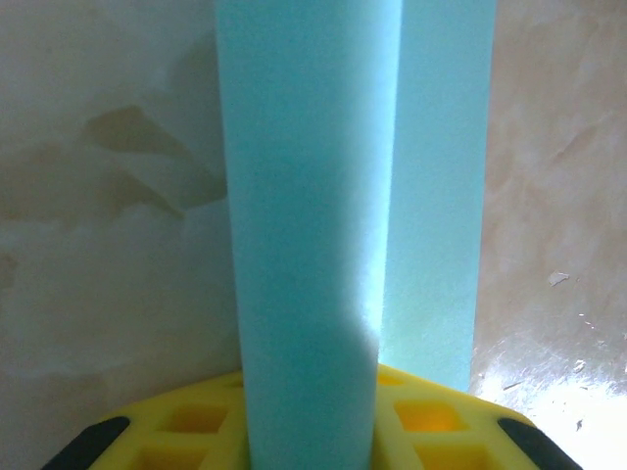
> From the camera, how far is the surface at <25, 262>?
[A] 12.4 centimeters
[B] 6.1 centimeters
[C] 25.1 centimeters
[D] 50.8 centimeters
B
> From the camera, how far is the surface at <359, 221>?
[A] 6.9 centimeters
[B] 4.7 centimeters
B
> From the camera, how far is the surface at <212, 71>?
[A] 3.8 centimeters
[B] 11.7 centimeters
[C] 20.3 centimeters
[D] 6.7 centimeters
D
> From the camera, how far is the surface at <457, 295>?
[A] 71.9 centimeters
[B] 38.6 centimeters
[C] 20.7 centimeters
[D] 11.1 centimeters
D
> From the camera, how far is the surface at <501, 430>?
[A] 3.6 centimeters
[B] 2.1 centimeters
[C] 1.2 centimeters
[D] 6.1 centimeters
D
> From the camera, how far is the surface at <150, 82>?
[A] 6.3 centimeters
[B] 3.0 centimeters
A
